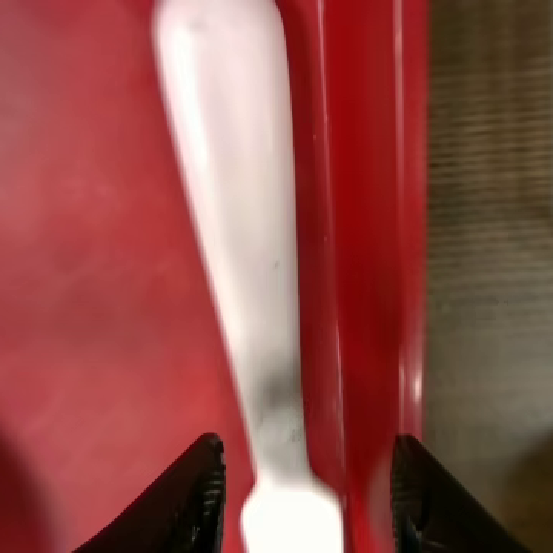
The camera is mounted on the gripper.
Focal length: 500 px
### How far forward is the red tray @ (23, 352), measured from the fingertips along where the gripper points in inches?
0.8 inches.

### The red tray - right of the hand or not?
No.

